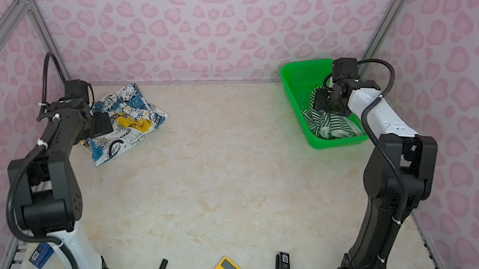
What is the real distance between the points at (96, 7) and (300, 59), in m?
0.778
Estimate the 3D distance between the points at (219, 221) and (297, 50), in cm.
69.5
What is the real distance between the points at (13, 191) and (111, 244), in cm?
48.2
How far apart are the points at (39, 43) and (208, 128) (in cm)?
67.2
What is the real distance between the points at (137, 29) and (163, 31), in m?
0.092
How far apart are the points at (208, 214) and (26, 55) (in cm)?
77.9
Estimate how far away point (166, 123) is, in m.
1.098
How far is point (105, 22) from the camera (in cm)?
105.4
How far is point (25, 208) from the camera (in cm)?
49.6
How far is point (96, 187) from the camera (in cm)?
94.8
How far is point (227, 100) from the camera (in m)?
1.181
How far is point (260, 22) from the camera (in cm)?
106.4
